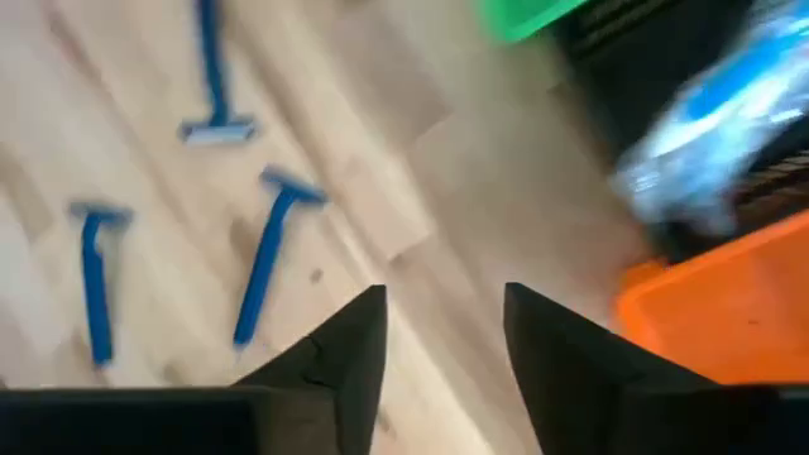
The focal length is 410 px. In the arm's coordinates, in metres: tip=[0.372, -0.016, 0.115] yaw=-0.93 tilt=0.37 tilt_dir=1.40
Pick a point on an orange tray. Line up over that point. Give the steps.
Orange tray: pixel (712, 310)
Going straight down, the gripper lands at: (491, 241)
Error right in the image ≈ 0.111 m
Error up in the image ≈ -0.032 m
Image right, in the arm's axes = (cos(yaw), sin(yaw)) = (cos(-0.93), sin(-0.93)) = (0.598, -0.802)
Image up, in the arm's axes = (-sin(yaw), cos(yaw)) = (0.802, 0.598)
Move = error right · image right + error up · image up = 0.111 · (0.598, -0.802) + (-0.032) · (0.802, 0.598) = (0.041, -0.108) m
Target = tip + move = (0.372, -0.016) + (0.041, -0.108) = (0.413, -0.124) m
Distance to move = √(0.041² + (-0.108)²) = 0.116 m
Lined up before moving (within 0.02 m)? 0.116 ≥ 0.02, so no
